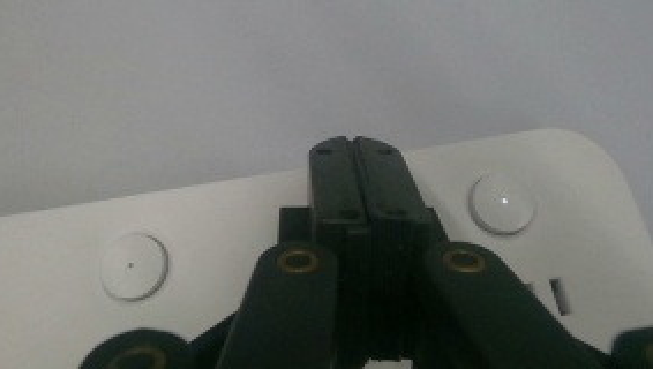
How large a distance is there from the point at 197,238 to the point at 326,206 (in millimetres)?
48

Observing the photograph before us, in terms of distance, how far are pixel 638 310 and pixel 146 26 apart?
6.25 inches

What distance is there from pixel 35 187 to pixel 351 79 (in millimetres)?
103

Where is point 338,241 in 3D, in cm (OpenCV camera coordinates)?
(0.2, 0.8, 7.2)

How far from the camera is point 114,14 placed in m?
0.164

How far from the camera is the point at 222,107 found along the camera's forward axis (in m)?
0.156

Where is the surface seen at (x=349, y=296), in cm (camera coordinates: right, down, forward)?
(0.3, 1.6, 7.4)

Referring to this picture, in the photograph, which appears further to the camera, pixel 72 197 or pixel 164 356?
pixel 72 197

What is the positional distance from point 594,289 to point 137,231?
4.01 inches

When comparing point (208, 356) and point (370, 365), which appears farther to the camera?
point (370, 365)

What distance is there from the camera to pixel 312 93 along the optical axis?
159mm

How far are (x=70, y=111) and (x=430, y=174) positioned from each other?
112 mm

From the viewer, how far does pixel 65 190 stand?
146 millimetres

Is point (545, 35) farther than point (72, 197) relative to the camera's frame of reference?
Yes

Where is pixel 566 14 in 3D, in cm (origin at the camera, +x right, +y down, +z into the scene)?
(8.2, -5.8, 17.3)

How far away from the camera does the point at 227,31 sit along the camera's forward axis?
0.164 meters

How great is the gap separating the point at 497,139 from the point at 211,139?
0.271 feet

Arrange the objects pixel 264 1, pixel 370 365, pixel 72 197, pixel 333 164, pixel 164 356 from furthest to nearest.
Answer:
pixel 264 1 > pixel 72 197 > pixel 370 365 > pixel 333 164 > pixel 164 356

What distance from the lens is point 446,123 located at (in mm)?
159

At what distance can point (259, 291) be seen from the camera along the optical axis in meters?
0.064

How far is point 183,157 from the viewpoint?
151 mm

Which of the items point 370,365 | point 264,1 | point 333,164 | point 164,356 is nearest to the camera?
point 164,356

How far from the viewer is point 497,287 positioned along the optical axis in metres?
0.065
